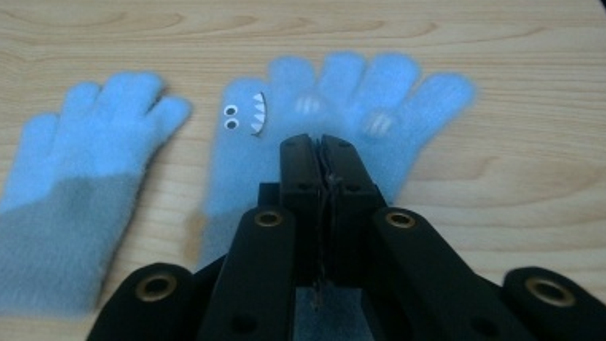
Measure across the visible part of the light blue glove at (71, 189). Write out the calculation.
True size: about 12.7 cm
Endpoints: (10, 315), (130, 72)
Size in the image = sqrt((130 - 10)^2 + (315 - 72)^2) = 271 px
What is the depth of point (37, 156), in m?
0.174
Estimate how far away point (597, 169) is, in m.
0.165
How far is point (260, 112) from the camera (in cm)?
18.0
